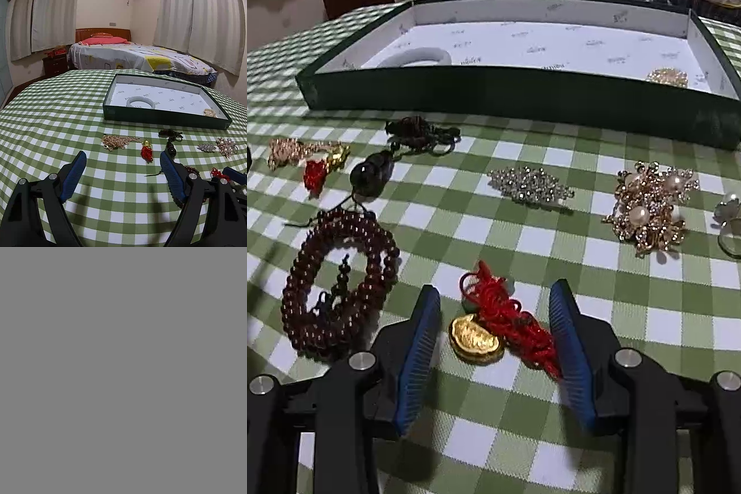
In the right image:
Input: quick check: the pearl brooch seen at column 654, row 209 or the black bead seen at column 402, row 143 closer to cam?
Output: The pearl brooch.
Input: The gold brooch seen at column 667, row 76 or the silver brooch seen at column 531, row 186, which one's closer?
Output: The silver brooch.
Input: Check the length of the silver brooch seen at column 531, row 186.
Output: 4.3 centimeters.
